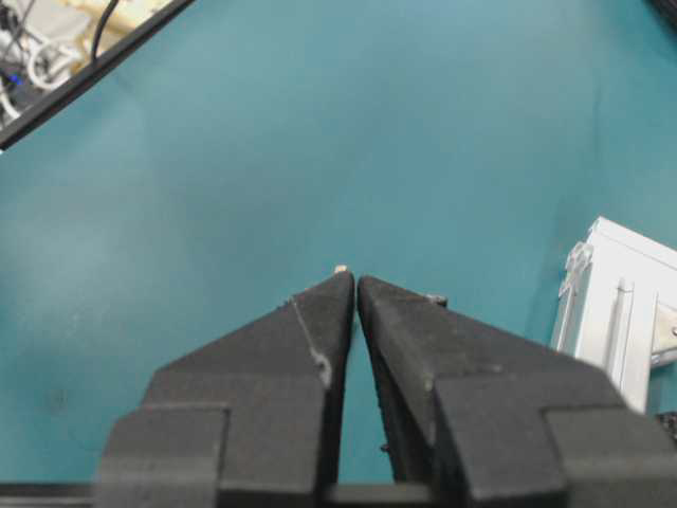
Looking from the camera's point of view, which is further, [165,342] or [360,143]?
[360,143]

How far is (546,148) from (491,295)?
116 mm

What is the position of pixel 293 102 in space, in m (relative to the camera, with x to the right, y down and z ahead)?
(-0.020, -0.080, 0.341)

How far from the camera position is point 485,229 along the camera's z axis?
0.318 m

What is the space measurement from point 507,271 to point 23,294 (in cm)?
19.6

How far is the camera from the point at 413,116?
1.173 ft

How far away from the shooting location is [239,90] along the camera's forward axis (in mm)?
336

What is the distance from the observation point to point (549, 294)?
0.992ft

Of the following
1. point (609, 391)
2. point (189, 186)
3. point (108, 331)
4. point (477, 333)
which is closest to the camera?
point (609, 391)

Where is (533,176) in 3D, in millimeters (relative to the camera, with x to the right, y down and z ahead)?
(102, -45, 351)

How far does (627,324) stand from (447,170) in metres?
0.115

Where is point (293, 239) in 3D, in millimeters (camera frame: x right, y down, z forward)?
(-17, -10, 286)

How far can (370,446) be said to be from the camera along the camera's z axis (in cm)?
23.8

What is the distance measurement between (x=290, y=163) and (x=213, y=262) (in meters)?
0.069

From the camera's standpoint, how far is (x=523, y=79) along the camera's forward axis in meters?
0.405

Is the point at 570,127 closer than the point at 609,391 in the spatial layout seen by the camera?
No

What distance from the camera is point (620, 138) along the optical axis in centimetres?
39.3

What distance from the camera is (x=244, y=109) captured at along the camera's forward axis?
32.9 cm

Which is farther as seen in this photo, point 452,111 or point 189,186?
point 452,111

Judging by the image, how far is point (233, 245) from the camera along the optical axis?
27.7cm

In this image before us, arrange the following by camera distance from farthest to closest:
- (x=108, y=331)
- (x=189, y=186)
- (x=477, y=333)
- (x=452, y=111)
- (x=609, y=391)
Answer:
(x=452, y=111)
(x=189, y=186)
(x=108, y=331)
(x=477, y=333)
(x=609, y=391)

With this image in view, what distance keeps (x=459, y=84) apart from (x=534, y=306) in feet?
0.495

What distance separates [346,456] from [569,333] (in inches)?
4.00
